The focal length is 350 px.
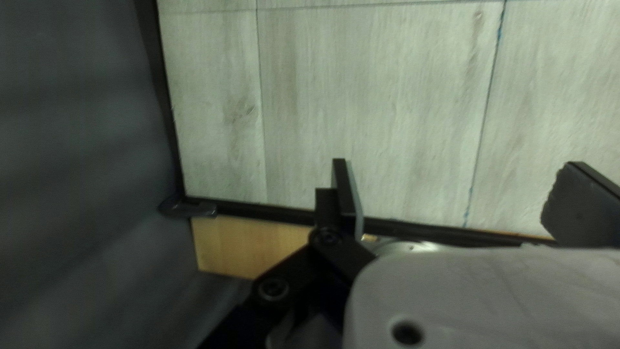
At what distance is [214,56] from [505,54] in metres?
0.389

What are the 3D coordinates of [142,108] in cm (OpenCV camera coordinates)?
(-27.1, -10.8, 57.3)

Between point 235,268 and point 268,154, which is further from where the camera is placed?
point 235,268

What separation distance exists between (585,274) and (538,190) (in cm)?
45.5

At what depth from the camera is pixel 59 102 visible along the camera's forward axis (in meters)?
0.444

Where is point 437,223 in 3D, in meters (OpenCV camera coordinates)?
(0.191, 0.073, 0.514)

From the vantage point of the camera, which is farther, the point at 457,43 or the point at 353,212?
the point at 457,43

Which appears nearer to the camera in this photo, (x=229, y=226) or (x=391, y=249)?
(x=391, y=249)

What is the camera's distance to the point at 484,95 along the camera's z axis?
0.437 meters

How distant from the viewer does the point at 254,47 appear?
497 millimetres

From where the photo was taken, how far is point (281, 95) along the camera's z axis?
1.675 feet

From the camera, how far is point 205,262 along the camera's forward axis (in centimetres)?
67.2

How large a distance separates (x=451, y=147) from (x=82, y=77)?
0.511 meters

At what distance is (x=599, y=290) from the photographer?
2.83 inches

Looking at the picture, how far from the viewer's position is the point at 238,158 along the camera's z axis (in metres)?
0.568

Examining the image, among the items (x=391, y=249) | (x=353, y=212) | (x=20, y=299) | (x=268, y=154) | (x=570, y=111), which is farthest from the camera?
(x=268, y=154)

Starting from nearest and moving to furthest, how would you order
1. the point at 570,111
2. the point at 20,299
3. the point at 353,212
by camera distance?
1. the point at 353,212
2. the point at 20,299
3. the point at 570,111

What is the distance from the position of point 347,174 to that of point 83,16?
20.82 inches

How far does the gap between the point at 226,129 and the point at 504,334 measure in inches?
20.81

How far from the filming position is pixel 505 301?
70 mm

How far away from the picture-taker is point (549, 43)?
1.311ft

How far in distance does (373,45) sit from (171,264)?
1.612 ft

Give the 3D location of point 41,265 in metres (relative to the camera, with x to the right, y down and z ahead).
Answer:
(-0.317, 0.108, 0.414)
